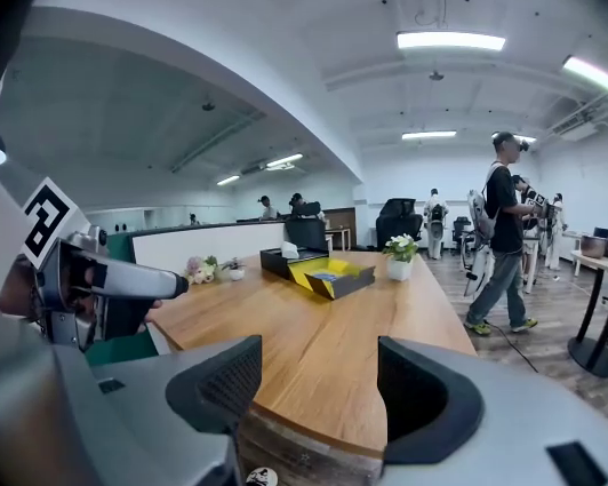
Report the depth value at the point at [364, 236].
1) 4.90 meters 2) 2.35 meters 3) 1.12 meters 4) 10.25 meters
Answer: 1
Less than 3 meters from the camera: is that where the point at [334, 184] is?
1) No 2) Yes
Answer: 1
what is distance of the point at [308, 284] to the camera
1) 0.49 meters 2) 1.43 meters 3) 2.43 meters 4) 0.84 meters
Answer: 1
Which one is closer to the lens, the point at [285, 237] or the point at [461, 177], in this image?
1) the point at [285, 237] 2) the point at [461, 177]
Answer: 1
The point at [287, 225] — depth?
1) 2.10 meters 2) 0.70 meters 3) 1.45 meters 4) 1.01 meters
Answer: 3
